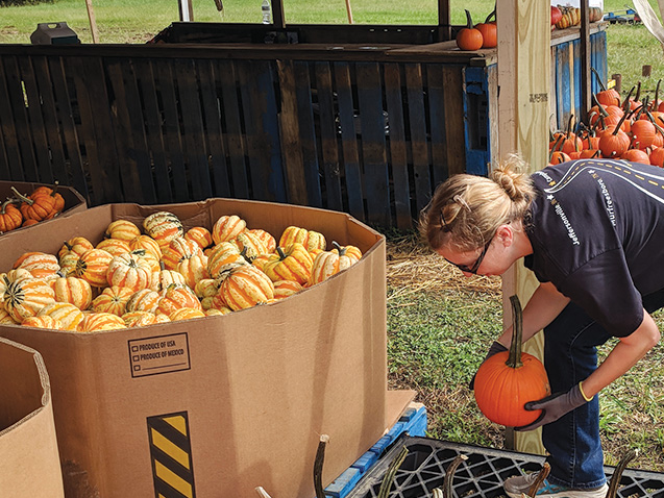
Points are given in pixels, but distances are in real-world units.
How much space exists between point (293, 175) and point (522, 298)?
3.90 metres

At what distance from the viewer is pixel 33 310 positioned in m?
2.93

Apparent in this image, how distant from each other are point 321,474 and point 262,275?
0.84 m

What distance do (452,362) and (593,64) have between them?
208 inches

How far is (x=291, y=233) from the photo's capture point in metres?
3.34

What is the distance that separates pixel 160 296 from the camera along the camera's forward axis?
9.90ft

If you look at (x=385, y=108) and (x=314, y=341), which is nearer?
(x=314, y=341)

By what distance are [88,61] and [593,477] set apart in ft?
19.5

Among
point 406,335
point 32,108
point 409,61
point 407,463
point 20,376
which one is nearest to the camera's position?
point 20,376

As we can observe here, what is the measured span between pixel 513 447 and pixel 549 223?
4.30 ft

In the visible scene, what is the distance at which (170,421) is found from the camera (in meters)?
2.31

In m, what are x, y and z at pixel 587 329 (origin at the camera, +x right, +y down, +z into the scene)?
(0.89, 0.28, 2.82)

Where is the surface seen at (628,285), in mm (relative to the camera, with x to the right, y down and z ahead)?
(811, 102, 2192)

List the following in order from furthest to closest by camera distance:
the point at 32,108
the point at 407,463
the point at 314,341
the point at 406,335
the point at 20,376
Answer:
the point at 32,108 → the point at 406,335 → the point at 407,463 → the point at 314,341 → the point at 20,376

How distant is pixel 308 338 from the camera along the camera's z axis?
2.53m

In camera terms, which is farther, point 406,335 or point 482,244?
point 406,335

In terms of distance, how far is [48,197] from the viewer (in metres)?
4.46

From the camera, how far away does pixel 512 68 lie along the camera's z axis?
2813 mm

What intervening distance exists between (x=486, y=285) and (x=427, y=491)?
2.86m

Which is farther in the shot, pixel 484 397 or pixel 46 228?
pixel 46 228

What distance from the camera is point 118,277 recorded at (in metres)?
3.17

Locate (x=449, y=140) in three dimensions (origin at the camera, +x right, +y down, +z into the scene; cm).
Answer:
(88, -81, 610)

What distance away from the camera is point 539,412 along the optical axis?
104 inches
